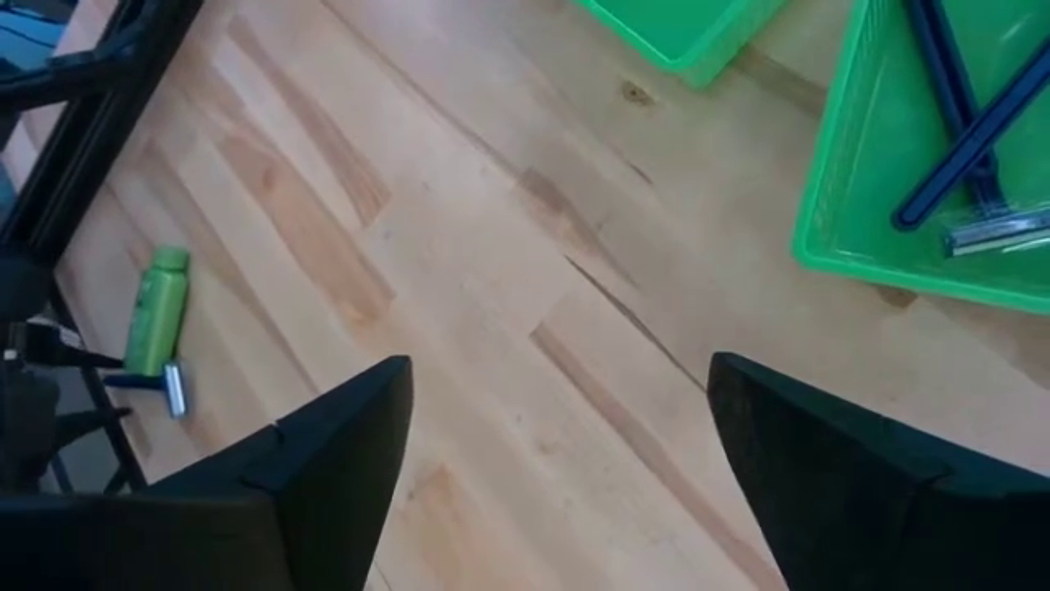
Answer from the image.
<question>How wide is the green bottle, for grasping purposes (cm)? No need to be exact. Answer in a sentence.</question>
<answer>I'd put it at 3 cm.</answer>
